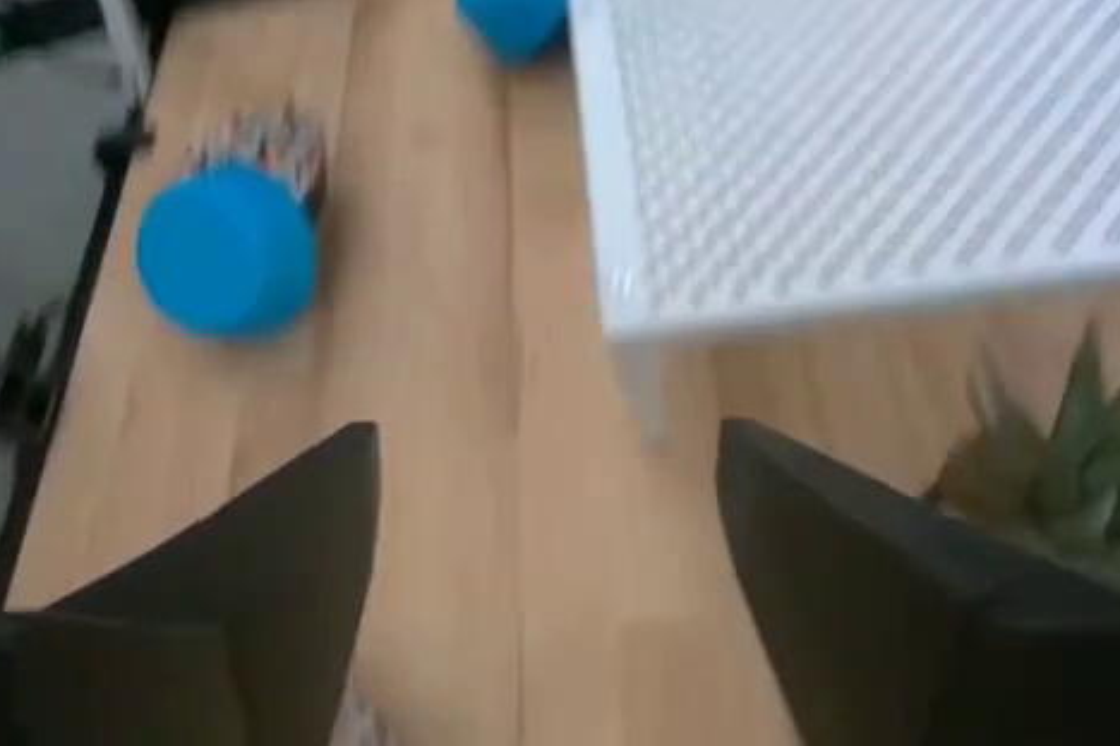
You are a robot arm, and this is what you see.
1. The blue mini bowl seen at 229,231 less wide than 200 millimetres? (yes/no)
Yes
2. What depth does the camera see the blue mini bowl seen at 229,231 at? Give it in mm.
Approx. 470 millimetres
